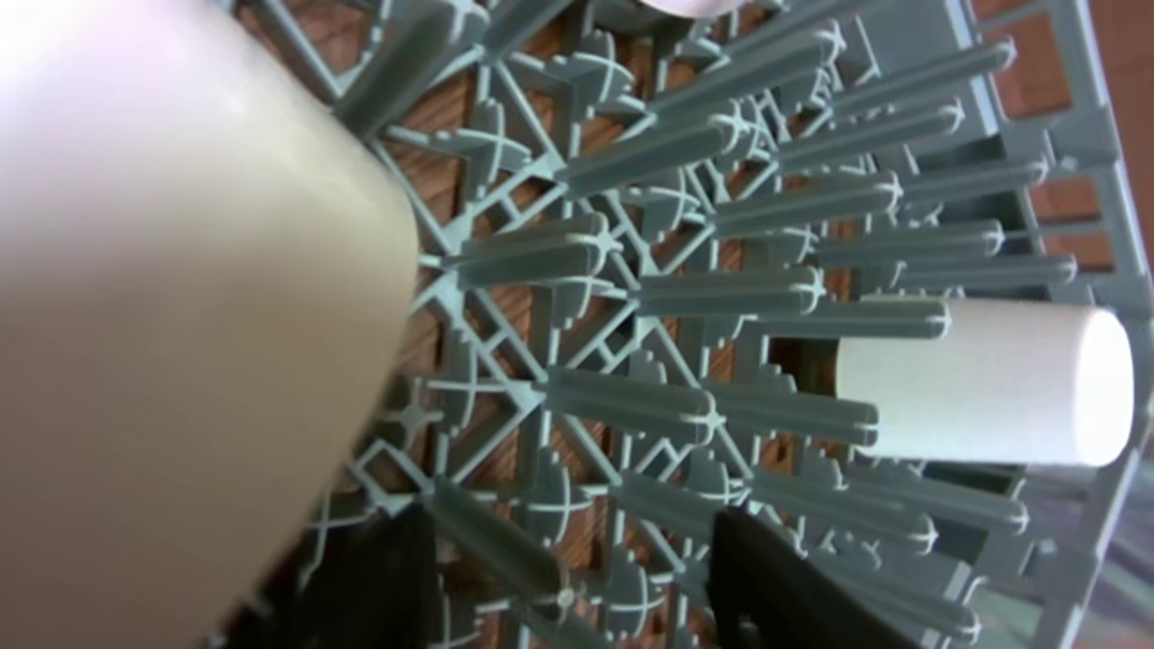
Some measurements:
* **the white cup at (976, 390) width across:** 6.5 cm.
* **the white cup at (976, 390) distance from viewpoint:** 21.9 cm.
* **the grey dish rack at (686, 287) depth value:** 20.4 cm.
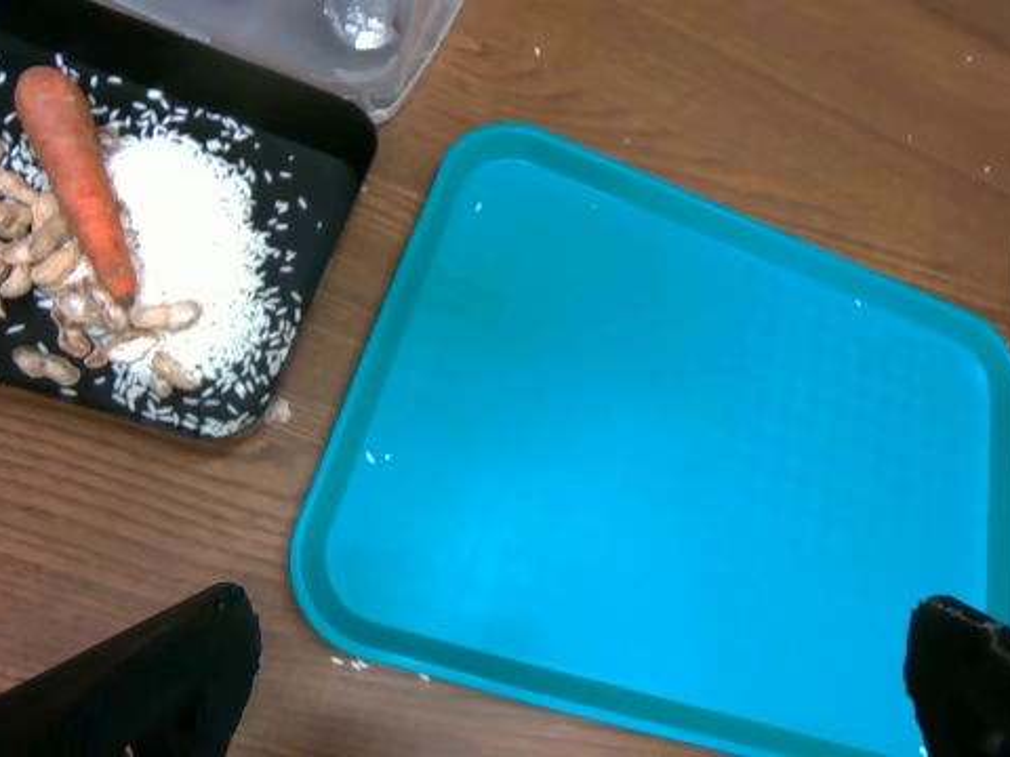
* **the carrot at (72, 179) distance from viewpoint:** 30.9 cm.
